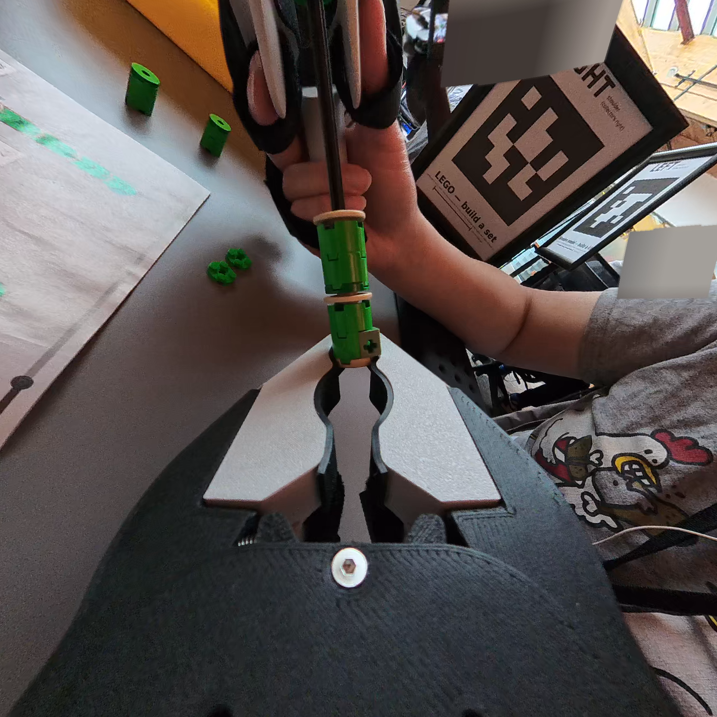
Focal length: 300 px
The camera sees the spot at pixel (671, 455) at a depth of twenty-three centimetres.
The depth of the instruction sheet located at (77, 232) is fourteen centimetres.
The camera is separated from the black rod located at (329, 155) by ten centimetres.
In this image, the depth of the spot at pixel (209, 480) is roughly seven centimetres.
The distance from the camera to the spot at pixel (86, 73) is twenty centimetres.
